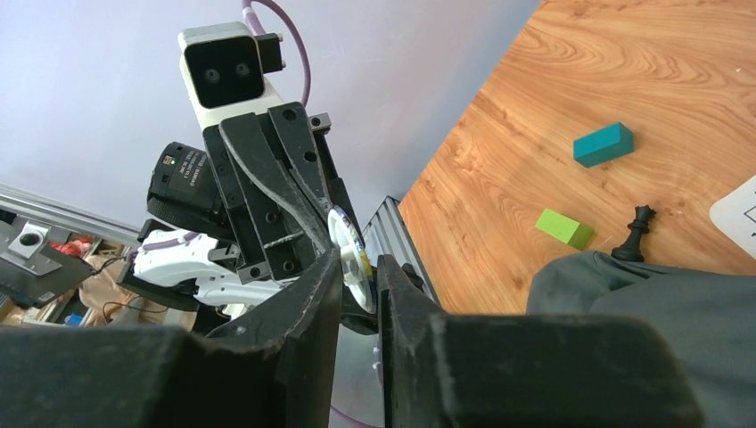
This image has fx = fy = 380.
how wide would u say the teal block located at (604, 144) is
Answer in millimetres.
Approximately 32 mm.
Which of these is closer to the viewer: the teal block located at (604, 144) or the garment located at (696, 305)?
Pretty sure it's the garment.
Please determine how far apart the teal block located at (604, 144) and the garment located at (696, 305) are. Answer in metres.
~0.182 m
